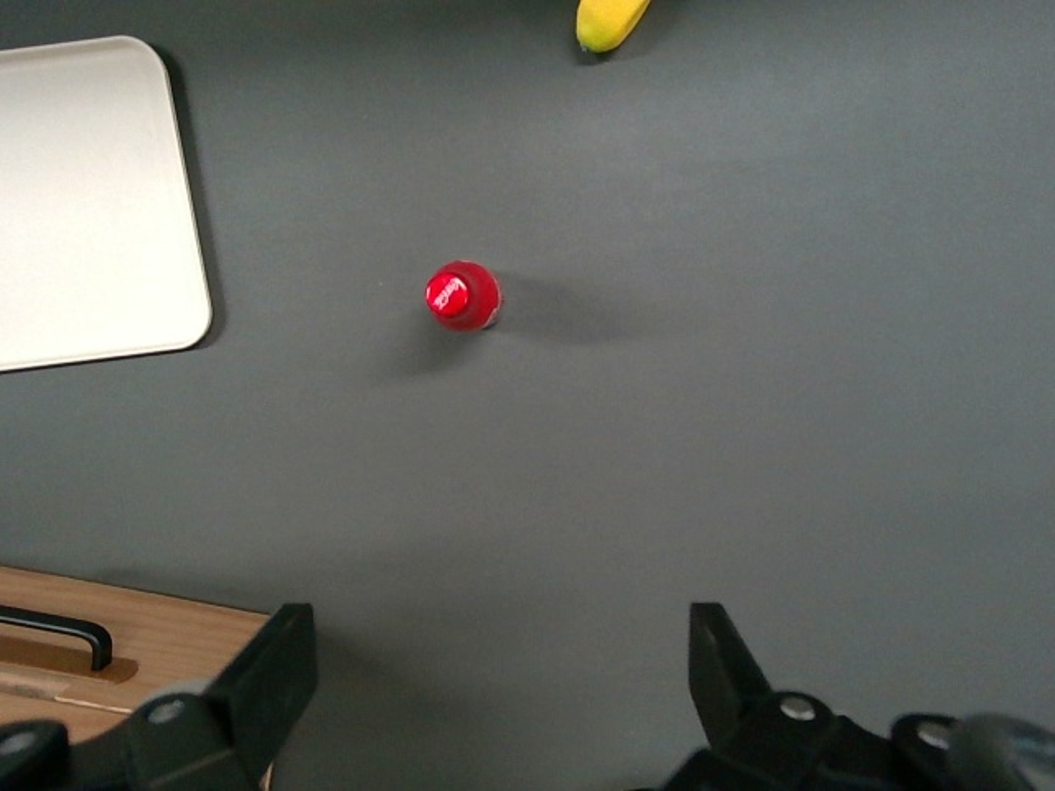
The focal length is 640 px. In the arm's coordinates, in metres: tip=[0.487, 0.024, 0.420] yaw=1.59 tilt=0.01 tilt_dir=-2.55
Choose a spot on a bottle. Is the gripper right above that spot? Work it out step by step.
Bottle: pixel (464, 292)
Going straight down, the gripper lands at: (530, 401)
Offset right in the picture ≈ -0.038 m
Offset up in the picture ≈ 0.091 m
Picture right, in the arm's axes = (cos(yaw), sin(yaw)) = (cos(1.59), sin(1.59)) = (-0.019, 1.000)
Picture up, in the arm's axes = (-sin(yaw), cos(yaw)) = (-1.000, -0.019)
Move = offset right * picture right + offset up * picture up = -0.038 * (-0.019, 1.000) + 0.091 * (-1.000, -0.019) = (-0.090, -0.040) m
New position = tip + move = (0.487, 0.024) + (-0.090, -0.040) = (0.397, -0.016) m
Length of the move = sqrt((-0.090)^2 + (-0.040)^2) = 0.098 m
Lined up (within 0.02 m)? 0.098 >= 0.02, so no
